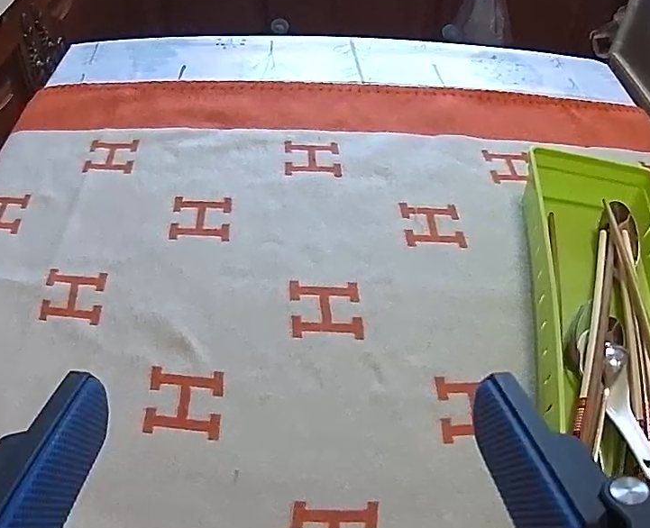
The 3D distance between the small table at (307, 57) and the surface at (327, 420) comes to 39.9 centimetres.
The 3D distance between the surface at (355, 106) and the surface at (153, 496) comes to 37.6 centimetres.
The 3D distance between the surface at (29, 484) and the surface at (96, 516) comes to 22.6 centimetres.
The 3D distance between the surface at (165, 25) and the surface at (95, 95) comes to 63.4 centimetres.
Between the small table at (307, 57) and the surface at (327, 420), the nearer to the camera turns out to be the surface at (327, 420).
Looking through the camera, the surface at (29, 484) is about 7.9 centimetres away.
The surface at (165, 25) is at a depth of 103.9 centimetres.
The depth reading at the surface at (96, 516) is 26.6 centimetres.
